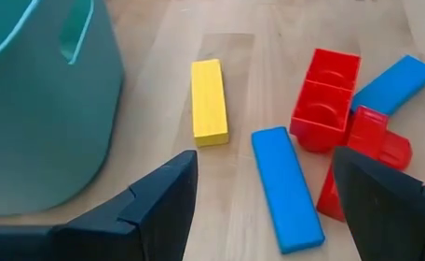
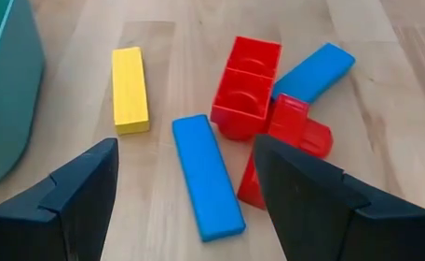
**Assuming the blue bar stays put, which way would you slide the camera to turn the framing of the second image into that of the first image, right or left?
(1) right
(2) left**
2

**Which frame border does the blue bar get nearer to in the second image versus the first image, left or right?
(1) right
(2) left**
2

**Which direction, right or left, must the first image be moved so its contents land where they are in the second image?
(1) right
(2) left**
2

